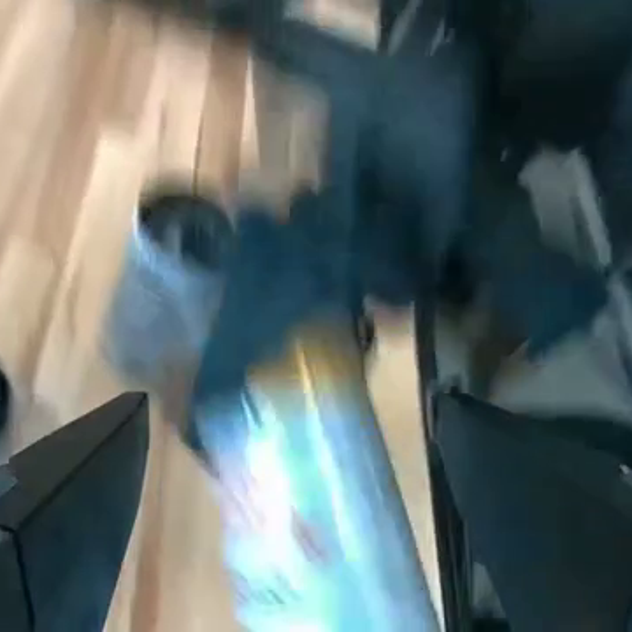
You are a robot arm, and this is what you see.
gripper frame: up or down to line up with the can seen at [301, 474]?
down
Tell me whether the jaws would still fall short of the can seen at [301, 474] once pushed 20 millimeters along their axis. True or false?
true
